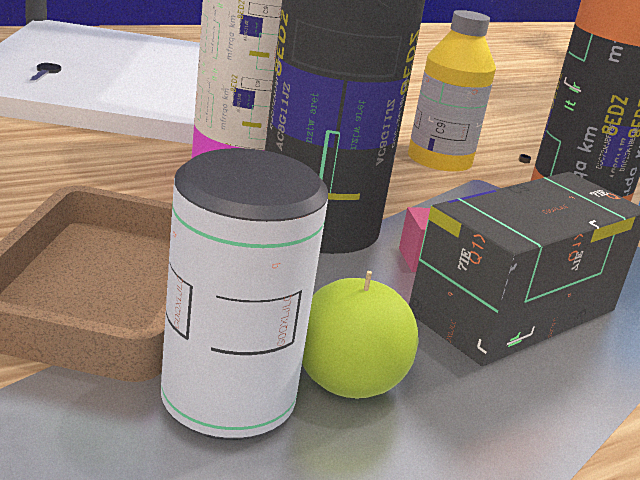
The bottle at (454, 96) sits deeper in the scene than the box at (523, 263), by 24.4 cm.
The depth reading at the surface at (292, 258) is 34.9 cm.
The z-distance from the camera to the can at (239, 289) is 34.8 cm.
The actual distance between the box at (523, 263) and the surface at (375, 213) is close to 14.3 cm.
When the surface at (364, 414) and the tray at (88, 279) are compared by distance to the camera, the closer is the surface at (364, 414).
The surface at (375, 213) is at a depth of 56.7 cm.
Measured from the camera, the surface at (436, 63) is 68.9 cm away.
